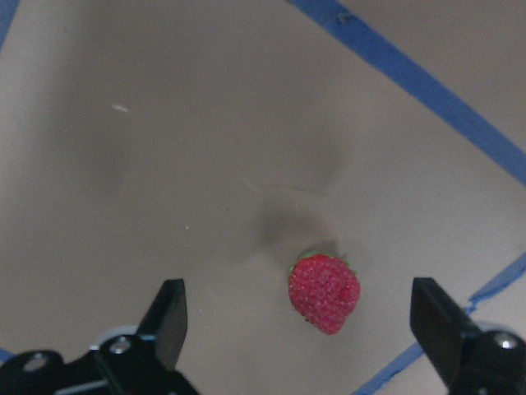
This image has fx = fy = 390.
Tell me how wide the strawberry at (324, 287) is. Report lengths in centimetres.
3 cm

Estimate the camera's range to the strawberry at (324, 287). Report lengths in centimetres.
16 cm

